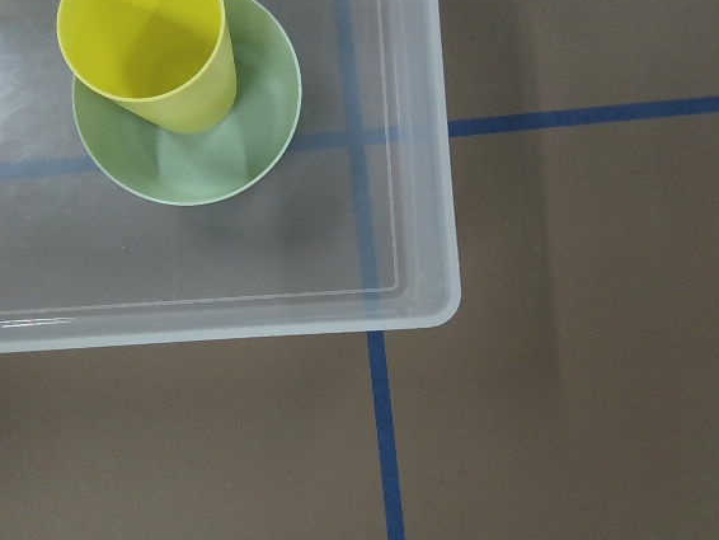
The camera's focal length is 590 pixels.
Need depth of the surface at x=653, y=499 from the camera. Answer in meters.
0.351 meters
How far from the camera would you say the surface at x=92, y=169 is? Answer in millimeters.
346 millimeters
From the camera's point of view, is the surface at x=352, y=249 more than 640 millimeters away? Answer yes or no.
no
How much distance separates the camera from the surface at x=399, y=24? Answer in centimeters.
33.3 centimeters
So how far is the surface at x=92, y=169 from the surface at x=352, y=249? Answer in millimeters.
162 millimeters
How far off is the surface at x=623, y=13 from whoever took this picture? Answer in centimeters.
36.0 centimeters
